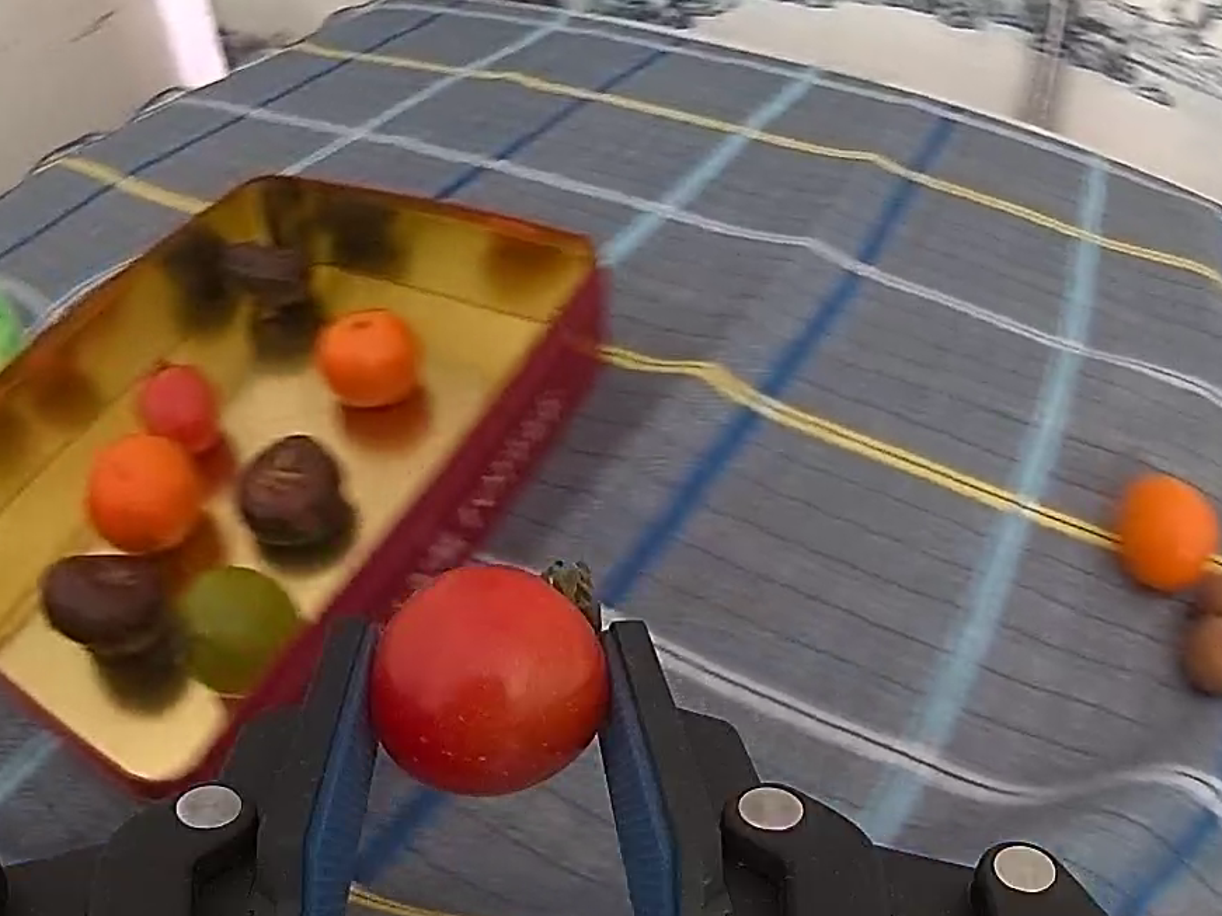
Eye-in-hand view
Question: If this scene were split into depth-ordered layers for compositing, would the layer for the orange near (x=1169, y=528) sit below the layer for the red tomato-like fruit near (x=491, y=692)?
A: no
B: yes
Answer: B: yes

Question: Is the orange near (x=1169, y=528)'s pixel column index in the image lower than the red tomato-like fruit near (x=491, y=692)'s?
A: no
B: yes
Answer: A: no

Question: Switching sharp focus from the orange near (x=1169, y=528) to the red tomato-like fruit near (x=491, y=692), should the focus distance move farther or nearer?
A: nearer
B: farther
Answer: A: nearer

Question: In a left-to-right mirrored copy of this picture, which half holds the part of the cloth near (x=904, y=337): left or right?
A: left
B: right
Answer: A: left

